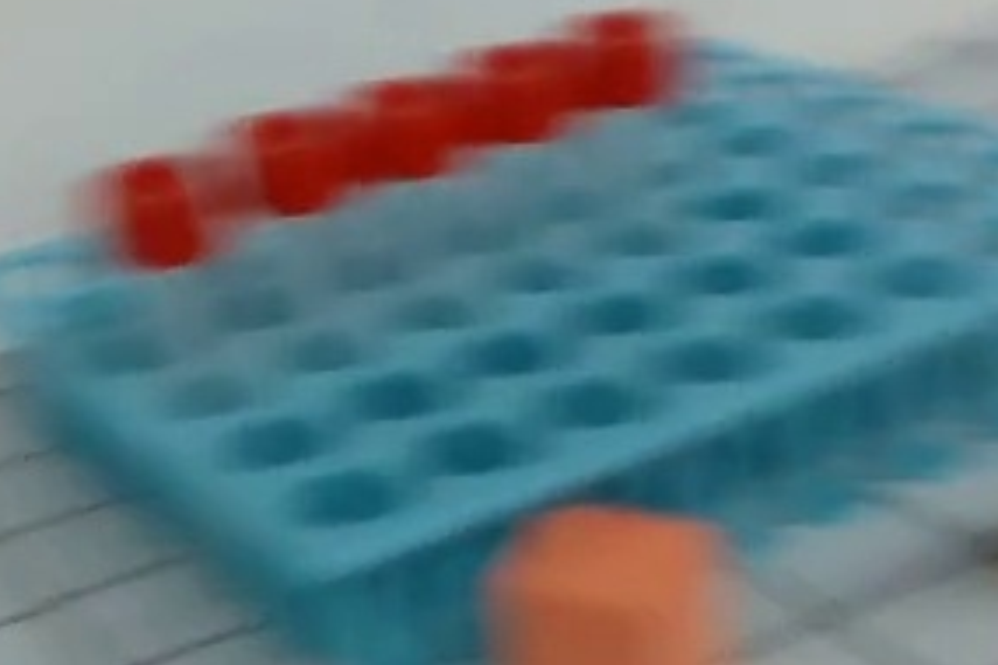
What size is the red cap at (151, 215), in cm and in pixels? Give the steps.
Physical span ≈ 2.3 cm
Edges: (106, 226), (201, 204)
Span in the image = √((201 - 106)² + (226 - 204)²) = 98 px
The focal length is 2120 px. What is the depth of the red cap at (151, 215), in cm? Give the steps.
Depth = focal length × physical span / span in the image = 2120 × 2.3 / 98 = 49.8 cm
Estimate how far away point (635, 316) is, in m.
0.519
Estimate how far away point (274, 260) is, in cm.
49.9
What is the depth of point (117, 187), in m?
0.498
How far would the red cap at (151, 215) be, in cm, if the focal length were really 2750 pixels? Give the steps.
Depth = focal length × physical span / span in the image = 2750 × 2.3 / 98 = 64.5 cm
